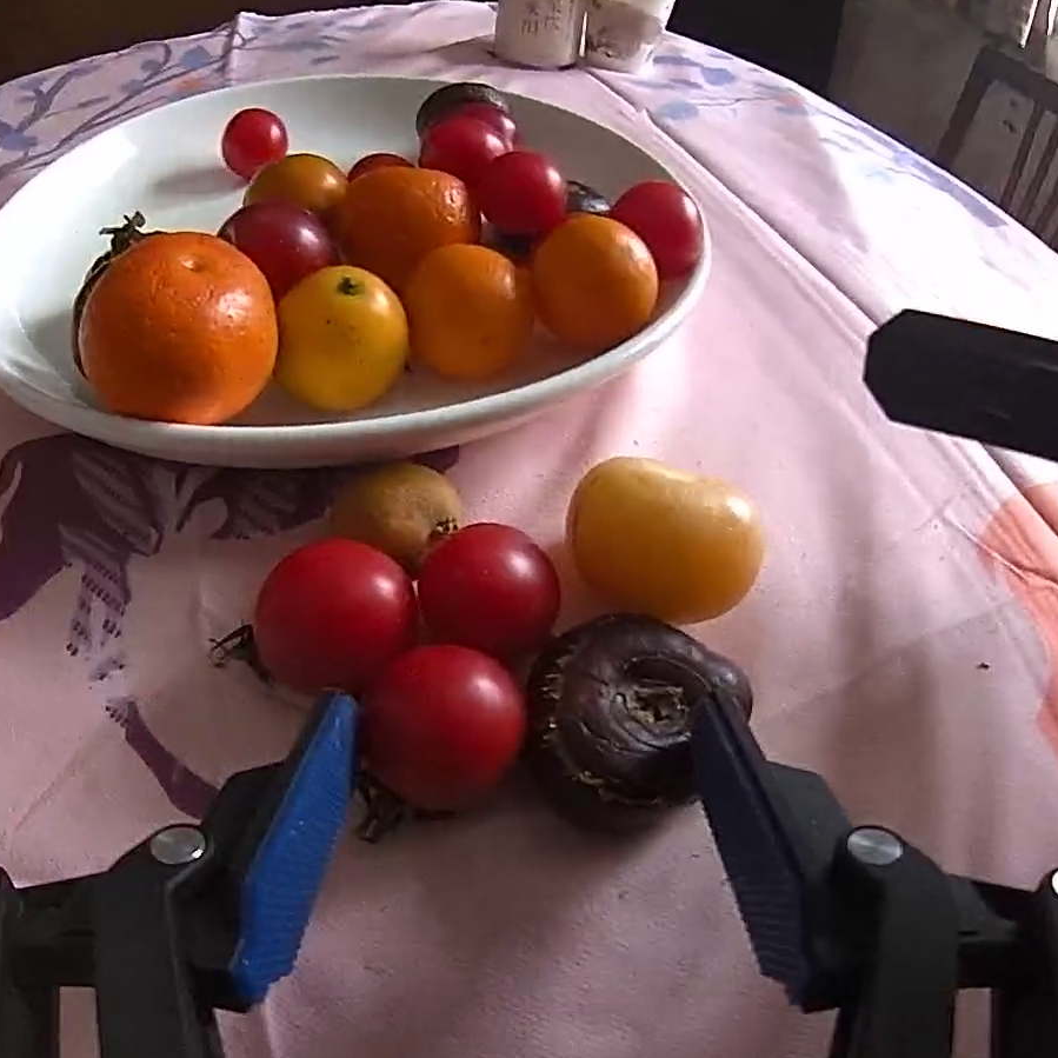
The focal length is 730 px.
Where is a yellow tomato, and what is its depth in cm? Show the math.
Location: (665, 539)
Opposite edges: (567, 514), (759, 572)
Size in the image = sqrt((759 - 567)^2 + (572 - 514)^2) = 201 px
Actual size ≈ 4.2 cm
Distance from the camera = focal length * actual size / size in the image = 730 * 4.2 / 201 = 15.3 cm
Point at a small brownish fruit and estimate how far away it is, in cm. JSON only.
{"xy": [397, 513], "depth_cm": 14.9}
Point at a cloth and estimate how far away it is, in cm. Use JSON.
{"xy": [830, 248], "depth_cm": 30.2}
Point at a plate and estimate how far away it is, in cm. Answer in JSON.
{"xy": [18, 343], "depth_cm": 17.1}
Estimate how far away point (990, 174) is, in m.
0.730
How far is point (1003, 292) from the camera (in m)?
0.311
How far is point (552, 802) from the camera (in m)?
0.129
